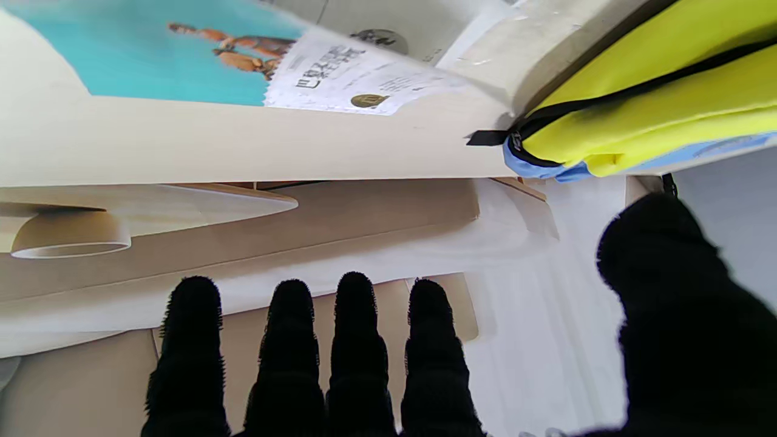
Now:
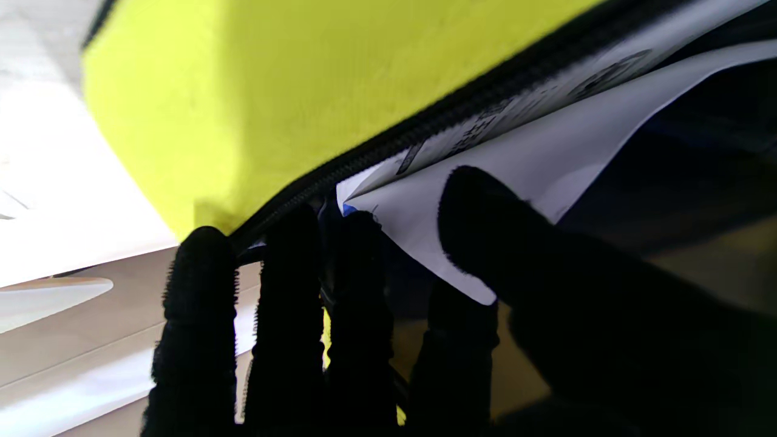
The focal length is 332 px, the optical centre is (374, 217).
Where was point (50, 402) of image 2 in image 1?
[248, 283]
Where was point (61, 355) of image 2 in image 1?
[257, 250]
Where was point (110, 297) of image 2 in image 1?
[295, 214]
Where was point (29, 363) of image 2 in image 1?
[234, 251]
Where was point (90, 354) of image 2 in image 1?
[279, 254]
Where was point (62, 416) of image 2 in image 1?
[256, 296]
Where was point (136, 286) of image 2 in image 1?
[314, 209]
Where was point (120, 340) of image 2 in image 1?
[301, 249]
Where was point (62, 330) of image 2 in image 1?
[260, 231]
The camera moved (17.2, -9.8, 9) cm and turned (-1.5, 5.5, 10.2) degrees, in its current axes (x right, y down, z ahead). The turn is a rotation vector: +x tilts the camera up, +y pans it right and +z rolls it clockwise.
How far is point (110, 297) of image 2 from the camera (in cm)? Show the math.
In image 1: (295, 214)
Lens distortion: small
Corrected for the turn = (295, 214) rotated by (1.5, -5.5, -10.2) degrees = (261, 222)
Disparity in x = 261 - 110 = 151 px
Pixels from centre = 261 - 374 = -113 px
Depth = (focal length * move right - pixels from centre * move ahead) / disparity = (332 * 17.2 - (-113) * 9) / 151 = (5710.4 - (-1017)) / 151 = 6727.4 / 151 = 44.6 cm
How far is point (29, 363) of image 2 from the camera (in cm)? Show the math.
In image 1: (234, 251)
Lens distortion: too large to triangulate
Depth: about 39.3 cm
